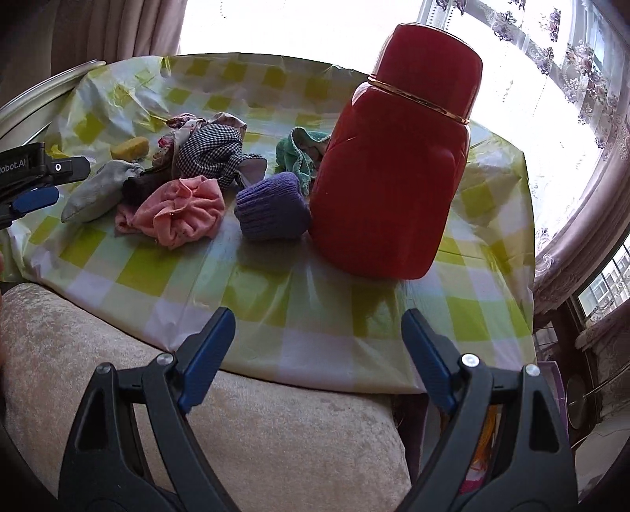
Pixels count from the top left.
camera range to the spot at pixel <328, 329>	7.4in
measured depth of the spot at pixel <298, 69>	19.0in
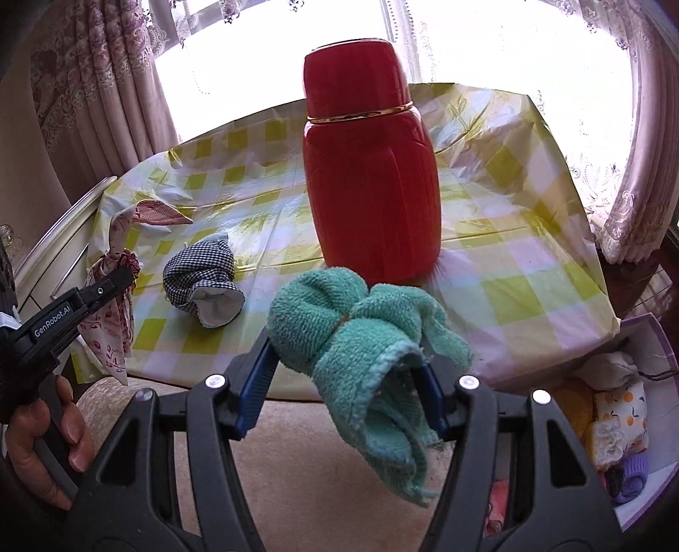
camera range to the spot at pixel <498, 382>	6.8in
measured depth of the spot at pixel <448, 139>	17.6in
